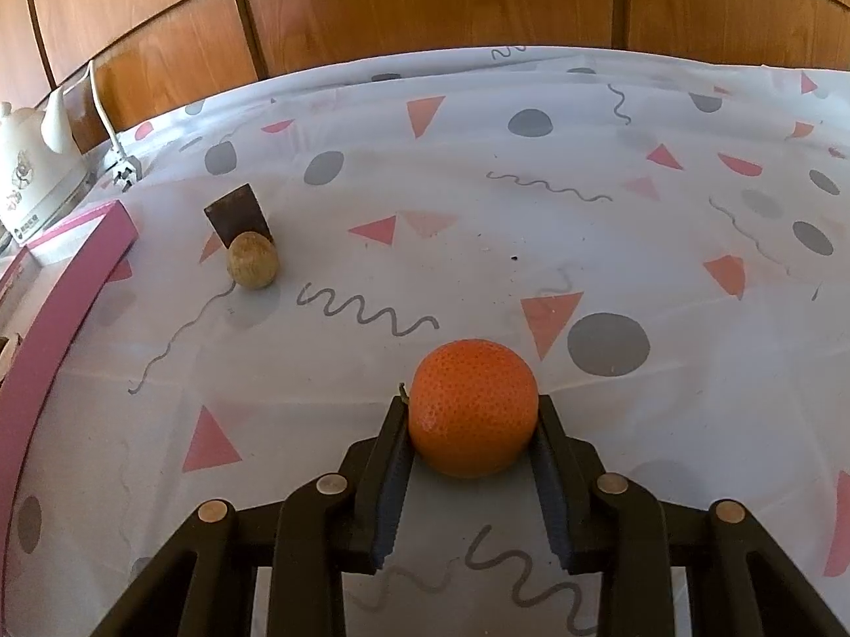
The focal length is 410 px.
Measured lengthwise in real life, which is shorter, the orange @ 473,394 or the small yellow fruit @ 250,255?
small yellow fruit

How far should the orange @ 473,394 move left/right, up/down and forward/back, in the camera's frame, to reach where the small yellow fruit @ 250,255 is? (Unit: mm) Count right and down and forward as positive.
(-98, -43, 63)

